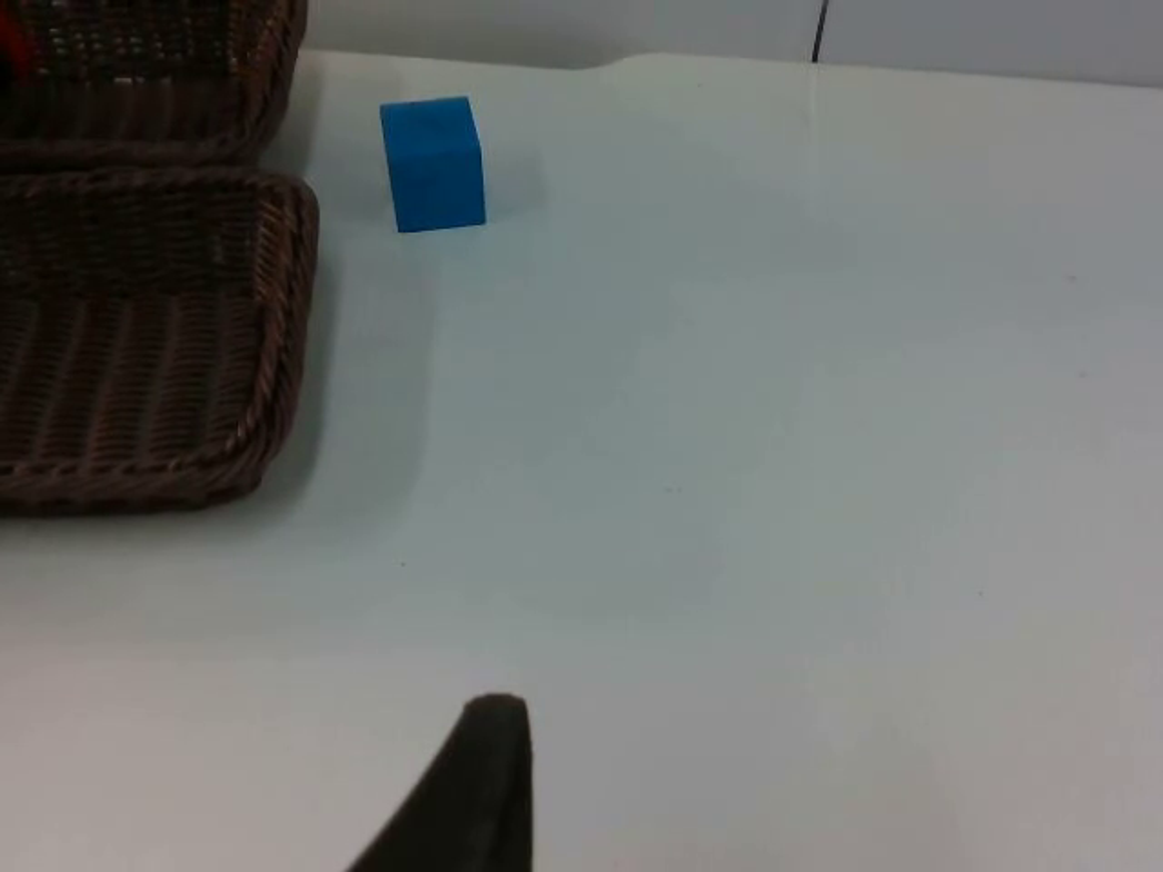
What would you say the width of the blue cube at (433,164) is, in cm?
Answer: ~5.0 cm
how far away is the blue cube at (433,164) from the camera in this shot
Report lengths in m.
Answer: ~0.579 m
